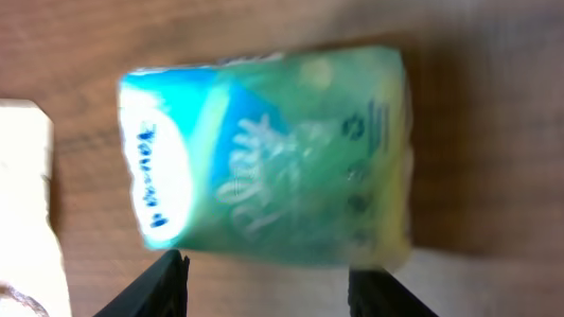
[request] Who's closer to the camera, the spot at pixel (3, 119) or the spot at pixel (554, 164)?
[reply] the spot at pixel (554, 164)
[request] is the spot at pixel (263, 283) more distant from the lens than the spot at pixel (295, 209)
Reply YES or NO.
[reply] YES
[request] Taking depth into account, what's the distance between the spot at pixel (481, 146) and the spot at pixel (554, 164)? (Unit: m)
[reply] approx. 0.018 meters
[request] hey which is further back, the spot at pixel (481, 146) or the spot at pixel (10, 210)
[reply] the spot at pixel (10, 210)
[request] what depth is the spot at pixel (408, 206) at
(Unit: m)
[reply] approx. 0.103 meters
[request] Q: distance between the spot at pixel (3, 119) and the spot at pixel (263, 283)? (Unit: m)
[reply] approx. 0.126 meters
